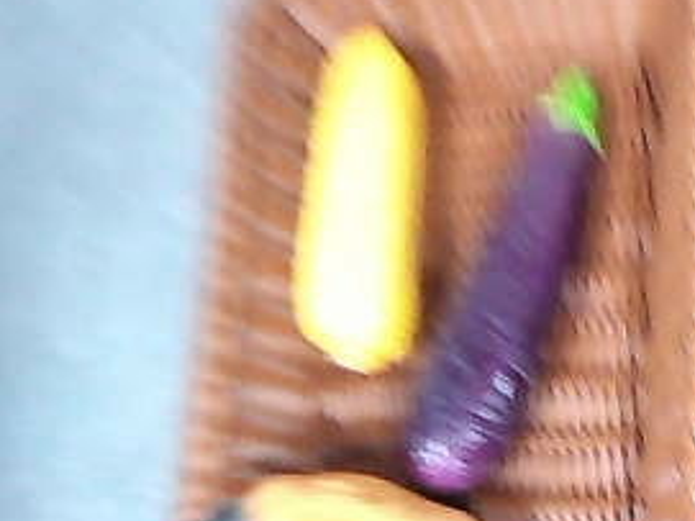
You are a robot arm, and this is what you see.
Query: Starting at the purple eggplant in the picture, which horizontal direction leads away from the yellow corn cob, right or left?
Result: right
Query: Which direction, right or left, must x grow across the image so that the purple eggplant gets a smaller x than the yellow corn cob?
Result: left
